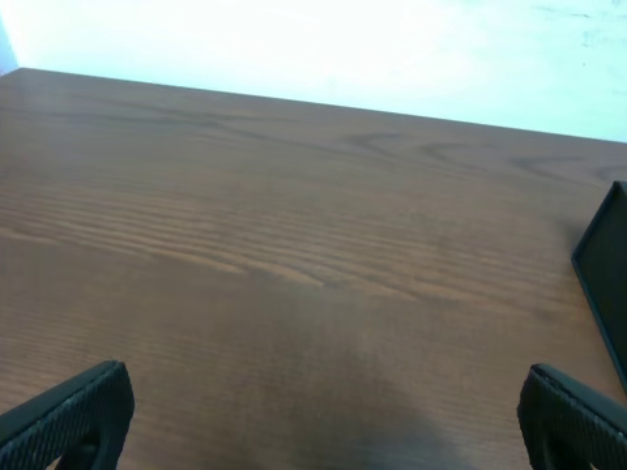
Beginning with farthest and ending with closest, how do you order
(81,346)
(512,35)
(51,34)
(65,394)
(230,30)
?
(51,34), (230,30), (512,35), (81,346), (65,394)

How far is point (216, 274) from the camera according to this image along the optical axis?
1.095 ft

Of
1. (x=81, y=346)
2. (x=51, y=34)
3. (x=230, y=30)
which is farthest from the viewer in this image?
(x=51, y=34)

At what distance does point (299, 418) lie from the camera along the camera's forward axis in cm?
24.7

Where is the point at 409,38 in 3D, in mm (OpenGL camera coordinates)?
(128, 262, -560)

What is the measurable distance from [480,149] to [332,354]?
361 millimetres

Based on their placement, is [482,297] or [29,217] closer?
[482,297]

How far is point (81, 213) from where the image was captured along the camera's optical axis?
384 mm

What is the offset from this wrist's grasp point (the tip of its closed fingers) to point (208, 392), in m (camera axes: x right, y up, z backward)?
(-0.065, -0.061, -0.162)

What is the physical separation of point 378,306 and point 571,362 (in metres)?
0.137

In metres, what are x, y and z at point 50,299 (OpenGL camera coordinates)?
(-0.189, -0.047, -0.307)

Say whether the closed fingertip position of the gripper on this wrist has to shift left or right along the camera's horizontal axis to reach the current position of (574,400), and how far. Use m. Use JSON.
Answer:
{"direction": "right", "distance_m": 0.046}

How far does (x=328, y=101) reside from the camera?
622 millimetres

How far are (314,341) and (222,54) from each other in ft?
1.557

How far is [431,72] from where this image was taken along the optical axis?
0.579 metres

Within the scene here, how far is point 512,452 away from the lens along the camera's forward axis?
236 millimetres

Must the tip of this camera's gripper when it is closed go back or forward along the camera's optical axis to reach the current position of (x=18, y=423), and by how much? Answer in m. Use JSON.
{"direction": "back", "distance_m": 0.029}

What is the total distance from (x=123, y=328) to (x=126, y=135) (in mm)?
292

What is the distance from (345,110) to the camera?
23.19 inches

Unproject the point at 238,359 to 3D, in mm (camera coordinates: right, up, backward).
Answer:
(-48, -81, -276)

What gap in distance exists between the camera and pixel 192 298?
31.4 centimetres

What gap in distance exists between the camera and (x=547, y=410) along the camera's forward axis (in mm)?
84

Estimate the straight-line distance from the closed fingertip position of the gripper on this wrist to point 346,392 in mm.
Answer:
179

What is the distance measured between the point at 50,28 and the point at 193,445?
0.652 meters

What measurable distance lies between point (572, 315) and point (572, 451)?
11.20 inches

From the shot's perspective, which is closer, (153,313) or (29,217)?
(153,313)

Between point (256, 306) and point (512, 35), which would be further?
point (512, 35)
